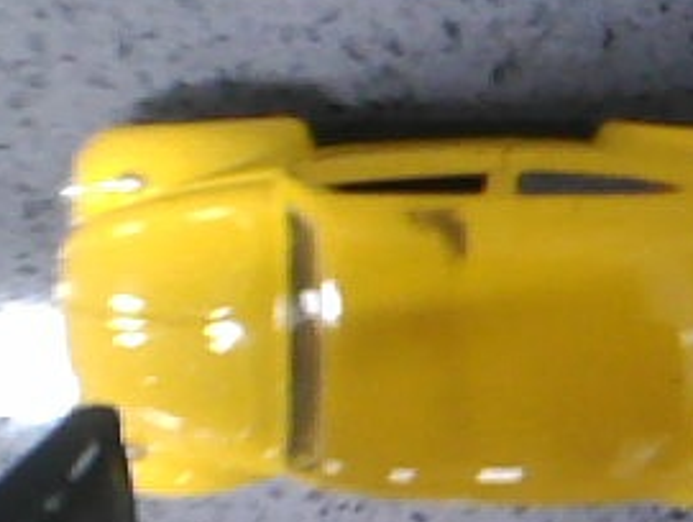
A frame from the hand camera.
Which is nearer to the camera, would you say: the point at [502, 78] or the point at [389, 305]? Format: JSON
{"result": "point at [389, 305]"}
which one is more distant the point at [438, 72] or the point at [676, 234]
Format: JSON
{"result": "point at [438, 72]"}
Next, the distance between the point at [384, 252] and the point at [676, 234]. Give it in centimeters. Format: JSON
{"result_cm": 3.2}
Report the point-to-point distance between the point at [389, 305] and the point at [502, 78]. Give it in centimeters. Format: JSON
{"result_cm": 4.5}
